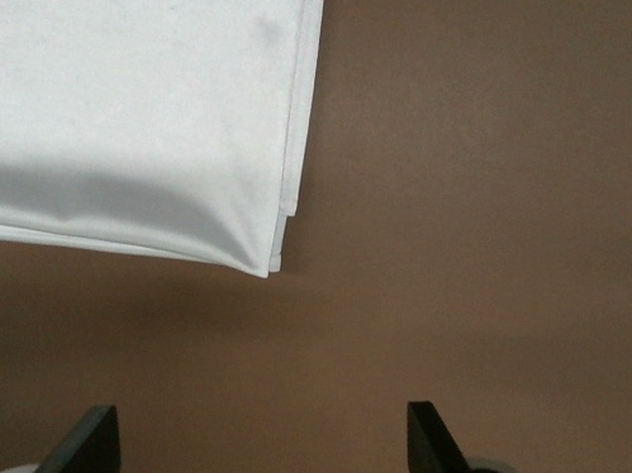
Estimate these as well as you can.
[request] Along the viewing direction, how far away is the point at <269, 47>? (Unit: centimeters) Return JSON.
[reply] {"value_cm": 29.9}
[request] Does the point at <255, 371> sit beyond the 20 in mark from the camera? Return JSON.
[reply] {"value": false}
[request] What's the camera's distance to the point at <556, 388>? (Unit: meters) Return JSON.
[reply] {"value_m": 0.352}
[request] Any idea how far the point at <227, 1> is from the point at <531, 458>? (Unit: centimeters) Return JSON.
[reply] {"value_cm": 37.5}
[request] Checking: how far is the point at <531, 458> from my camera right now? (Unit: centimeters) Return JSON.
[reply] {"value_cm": 36.0}
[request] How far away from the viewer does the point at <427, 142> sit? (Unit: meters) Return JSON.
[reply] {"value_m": 0.318}
